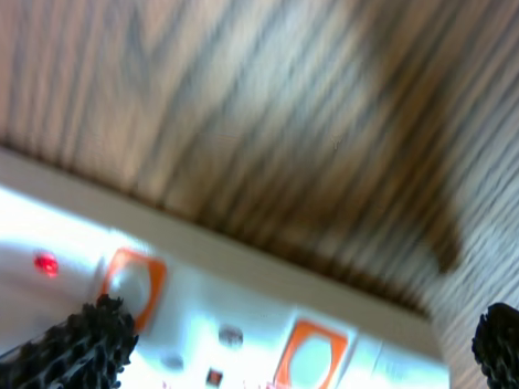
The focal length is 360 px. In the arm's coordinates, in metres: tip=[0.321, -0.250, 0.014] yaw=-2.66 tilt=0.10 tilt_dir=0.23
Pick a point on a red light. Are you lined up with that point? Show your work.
Red light: at (45, 261)
Going straight down, the gripper lands at: (311, 314)
Error right in the image ≈ -0.072 m
Error up in the image ≈ 0.014 m
Image right, in the arm's axes = (cos(yaw), sin(yaw)) = (cos(-2.66), sin(-2.66)) = (-0.886, -0.463)
Image up, in the arm's axes = (-sin(yaw), cos(yaw)) = (0.463, -0.886)
Move = error right · image right + error up · image up = -0.072 · (-0.886, -0.463) + 0.014 · (0.463, -0.886) = (0.070, 0.021) m
New position = tip + move = (0.321, -0.250) + (0.070, 0.021) = (0.391, -0.229) m
Distance to move = √(0.070² + 0.021²) = 0.073 m
Lined up (within 0.02 m)? 0.073 ≥ 0.02, so no
